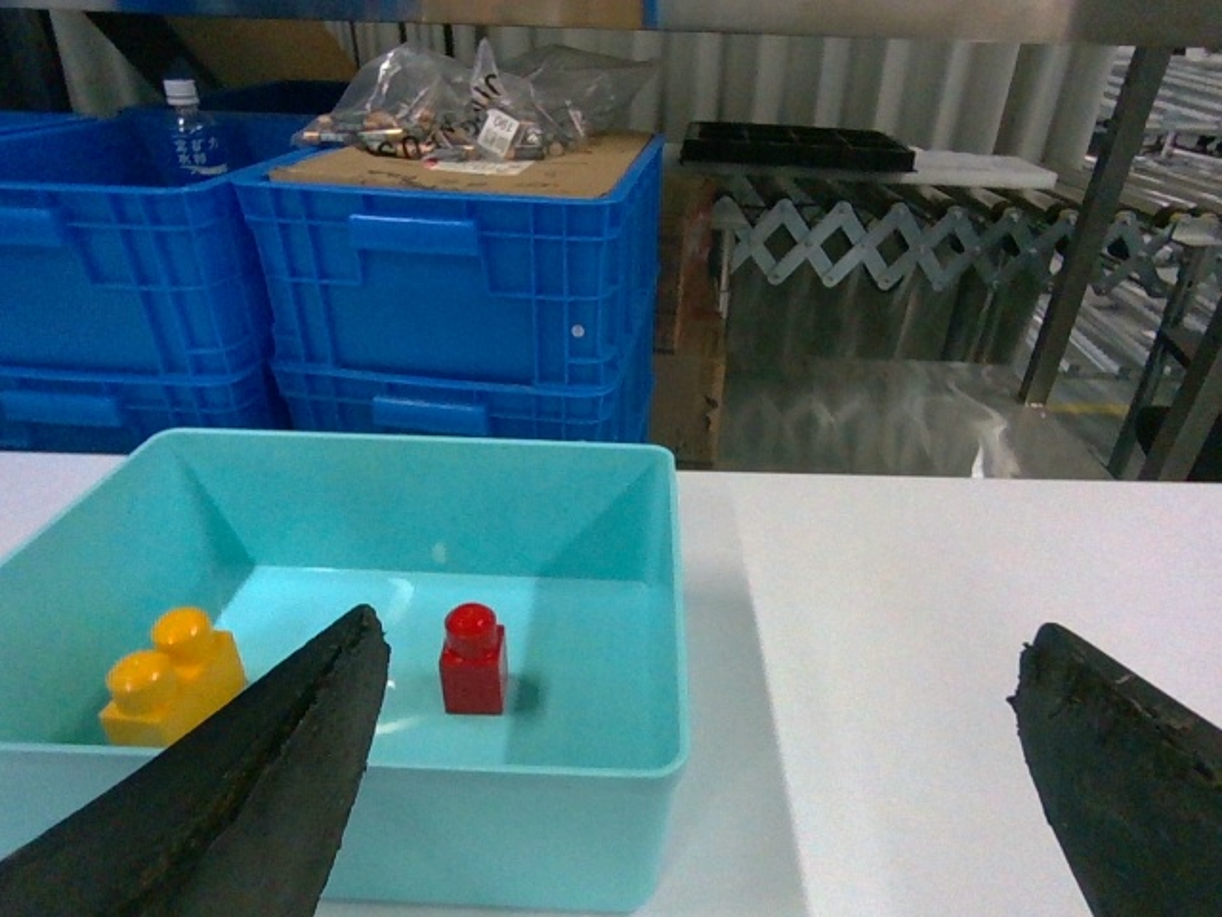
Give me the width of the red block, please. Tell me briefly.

roughly 3.2cm

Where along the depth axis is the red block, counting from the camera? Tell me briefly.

Roughly 38.6cm from the viewpoint.

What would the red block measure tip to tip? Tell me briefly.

About 6.0cm, I think.

